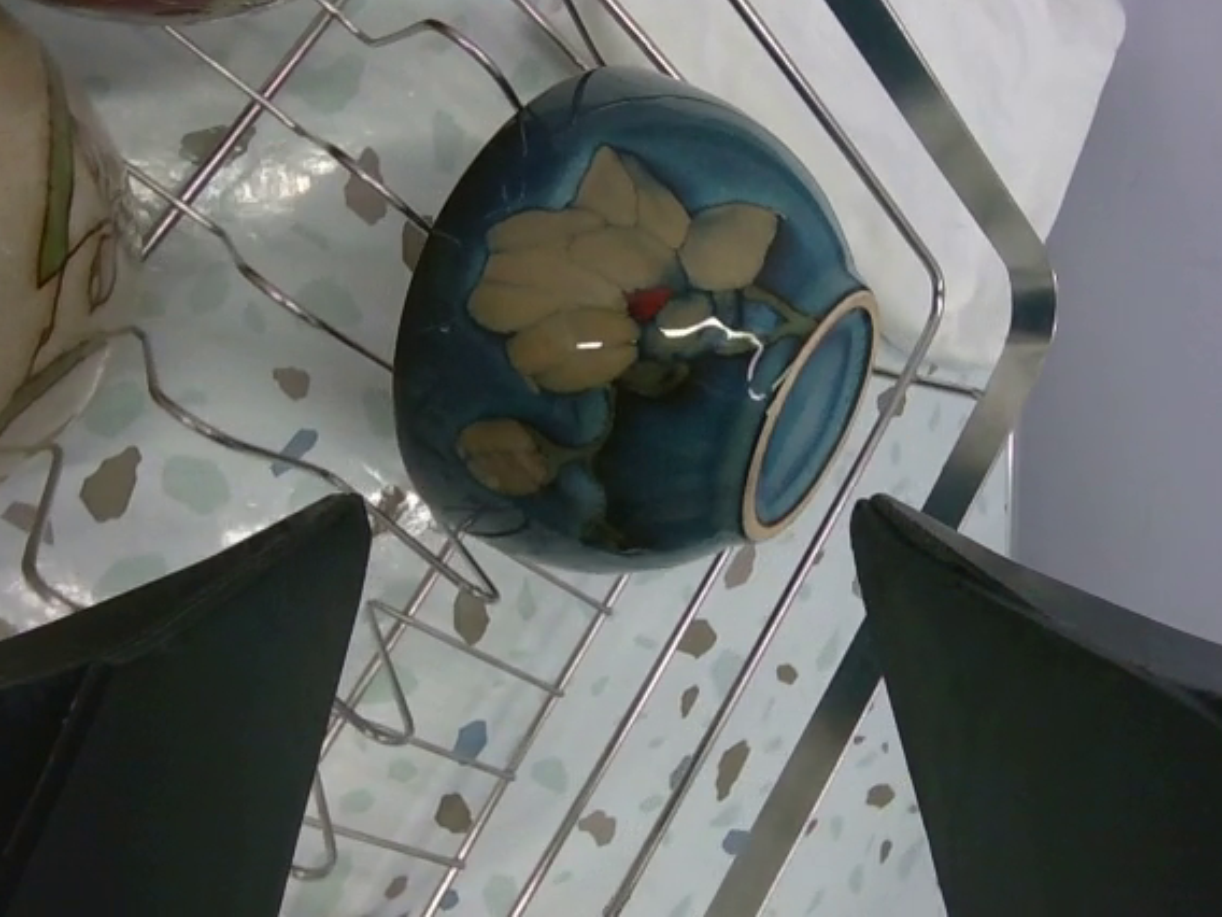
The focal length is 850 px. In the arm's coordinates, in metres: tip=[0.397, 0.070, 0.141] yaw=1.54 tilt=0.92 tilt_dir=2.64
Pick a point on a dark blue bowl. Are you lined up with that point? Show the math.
Dark blue bowl: at (642, 319)
Going straight down, the gripper lands at: (553, 497)
Error right in the picture ~ 0.010 m
Error up in the picture ~ 0.034 m
Picture right, in the arm's axes = (cos(yaw), sin(yaw)) = (cos(1.54), sin(1.54)) = (0.031, 1.000)
Picture up, in the arm's axes = (-sin(yaw), cos(yaw)) = (-1.000, 0.031)
Move = error right * picture right + error up * picture up = 0.010 * (0.031, 1.000) + 0.034 * (-1.000, 0.031) = (-0.034, 0.011) m
Target = tip + move = (0.397, 0.070) + (-0.034, 0.011) = (0.363, 0.081) m
Length of the move = sqrt((-0.034)**2 + 0.011**2) = 0.036 m
Lined up (within 0.02 m)? 0.036 >= 0.02, so no
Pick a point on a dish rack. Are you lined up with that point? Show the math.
Dish rack: at (482, 638)
Going straight down, the gripper lands at: (553, 497)
Error right in the picture ~ 0.030 m, ignoring height (the point only appears left of the landing spot because of the viewpoint)
Error up in the picture ~ -0.069 m
Picture right, in the arm's axes = (cos(yaw), sin(yaw)) = (cos(1.54), sin(1.54)) = (0.031, 1.000)
Picture up, in the arm's axes = (-sin(yaw), cos(yaw)) = (-1.000, 0.031)
Move = error right * picture right + error up * picture up = 0.030 * (0.031, 1.000) + (-0.069) * (-1.000, 0.031) = (0.070, 0.028) m
Target = tip + move = (0.397, 0.070) + (0.070, 0.028) = (0.467, 0.098) m
Length of the move = sqrt(0.070**2 + 0.028**2) = 0.075 m
Lined up (within 0.02 m)? 0.075 >= 0.02, so no
